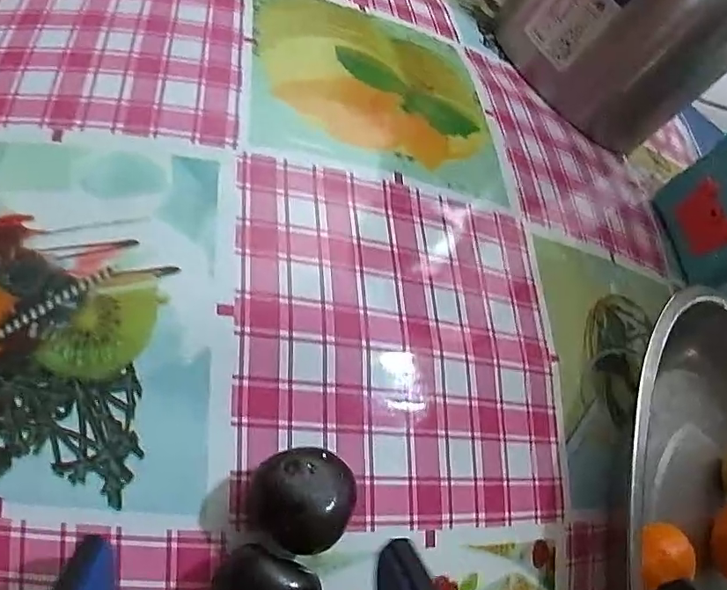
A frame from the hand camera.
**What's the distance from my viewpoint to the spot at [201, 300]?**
15.0 cm

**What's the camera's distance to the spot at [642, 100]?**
27.8 cm

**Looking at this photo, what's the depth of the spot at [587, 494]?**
18.6 cm

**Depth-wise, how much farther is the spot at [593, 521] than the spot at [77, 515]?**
7.2 cm

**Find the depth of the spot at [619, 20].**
24.2 cm

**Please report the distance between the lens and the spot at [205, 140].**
17.6 cm

